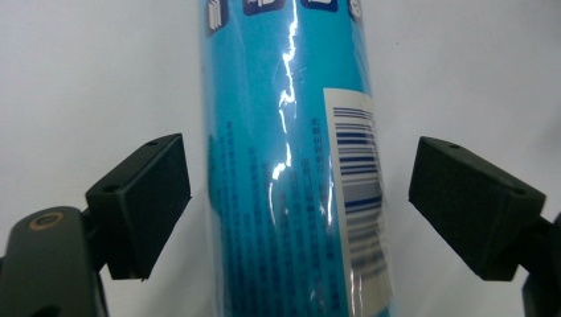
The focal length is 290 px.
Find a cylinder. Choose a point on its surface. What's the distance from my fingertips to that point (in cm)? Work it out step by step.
Where the fingertips would meet: at (306, 163), depth ~ 11.2 cm
Cylinder: at (291, 164), depth ~ 7.2 cm
Ahead = object depth - fingertip depth = 7.2 - 11.2 = -4.0 cm
Right of the fingertips ~ -0.7 cm
Down from the fingertips ~ -0.1 cm
Straight-line distance = sqrt(ahead**2 + right**2 + down**2) = sqrt((-4.0)**2 + (-0.7)**2 + (-0.1)**2) = 4.1 cm
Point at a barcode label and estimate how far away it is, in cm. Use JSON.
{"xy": [357, 172], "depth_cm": 7.6}
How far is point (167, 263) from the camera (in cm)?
12.5
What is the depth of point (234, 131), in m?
0.077
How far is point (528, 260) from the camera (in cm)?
6.5
